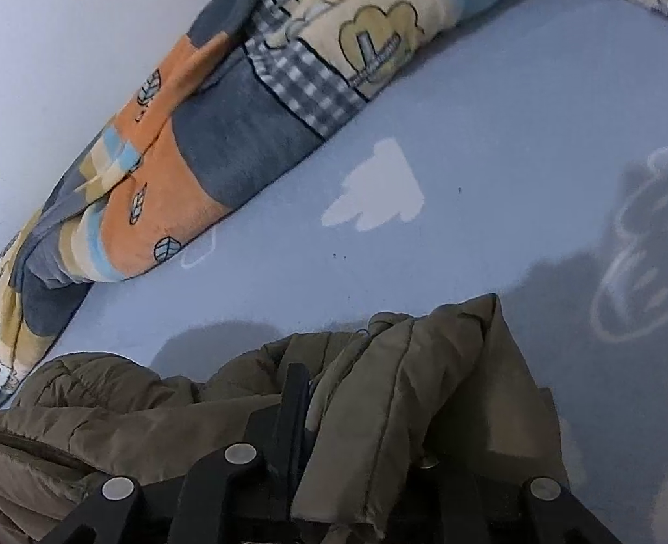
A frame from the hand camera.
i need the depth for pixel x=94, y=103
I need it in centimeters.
73.7 cm from the camera.
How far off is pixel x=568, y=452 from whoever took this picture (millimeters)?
It's about 148 mm away.
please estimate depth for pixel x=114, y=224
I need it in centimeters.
Its depth is about 43.0 cm.
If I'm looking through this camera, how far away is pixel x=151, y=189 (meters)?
Estimated at 0.399 m.
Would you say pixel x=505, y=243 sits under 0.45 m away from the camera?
Yes.
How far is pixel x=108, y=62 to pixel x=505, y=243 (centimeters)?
I'd say 86.5 cm.
